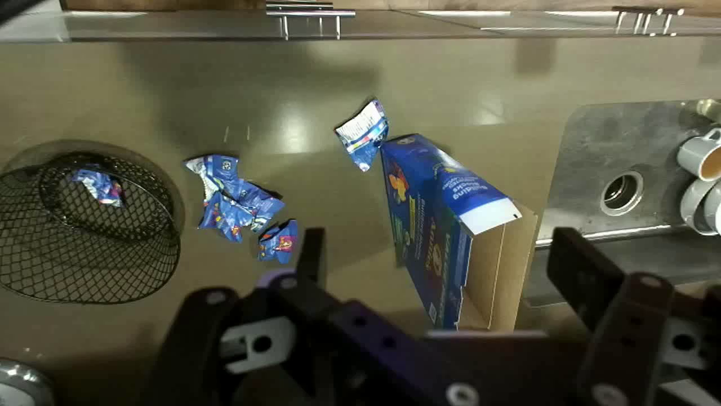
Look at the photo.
Prompt: Which is nearer to the camera, would you say: the small pkt at (279, 242) or the mug at (695, 155)?
Response: The small pkt is in front.

Prompt: What's the straight distance from the box at (422, 220) over to the small pkt at (279, 242)? Roughly is fine.
Response: Estimated: 21 cm.

Prompt: Who's farther from the camera here, the box at (422, 220) or the sink at (586, 152)?
Response: The farther one is the sink.

Prompt: need distance the mug at (695, 155) to the sink at (586, 152)
Roughly is fine.
Response: Looks like 24 cm.

Prompt: From this vantage point, how far off is the spot at pixel (246, 93)? Roughly is fine.
Response: 50 cm, roughly.

Prompt: What's the distance from my viewpoint to the spot at pixel (596, 309)? Roughly is fine.
Response: Roughly 13 cm.

Prompt: Is the spot at pixel (674, 224) nearer the camera than the spot at pixel (193, 214), or is it the reverse?
Response: Closer: the spot at pixel (193, 214)

Prompt: How far off is the spot at pixel (565, 195) from whoever took this picture? Roughly is fine.
Response: Roughly 93 cm from the viewpoint.

